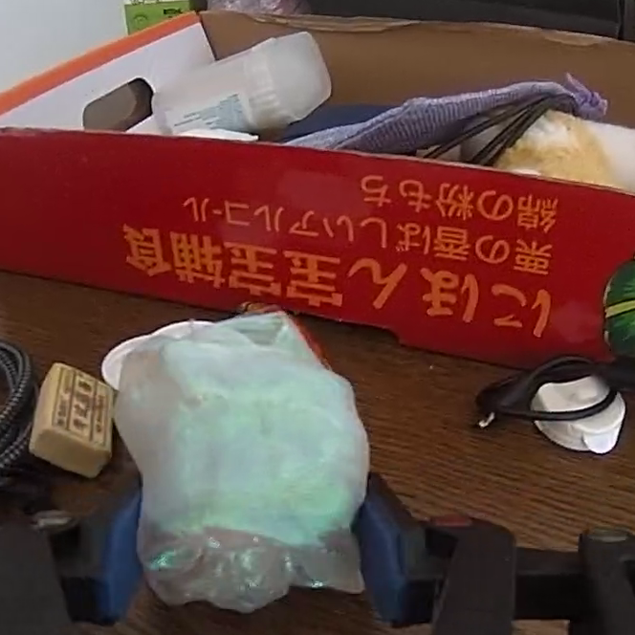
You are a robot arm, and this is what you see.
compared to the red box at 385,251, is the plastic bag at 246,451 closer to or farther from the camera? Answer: Closer.
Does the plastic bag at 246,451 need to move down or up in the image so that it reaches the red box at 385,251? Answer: Up.
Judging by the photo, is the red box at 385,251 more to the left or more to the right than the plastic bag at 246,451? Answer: Right.
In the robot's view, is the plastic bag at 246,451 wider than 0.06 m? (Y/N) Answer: N.
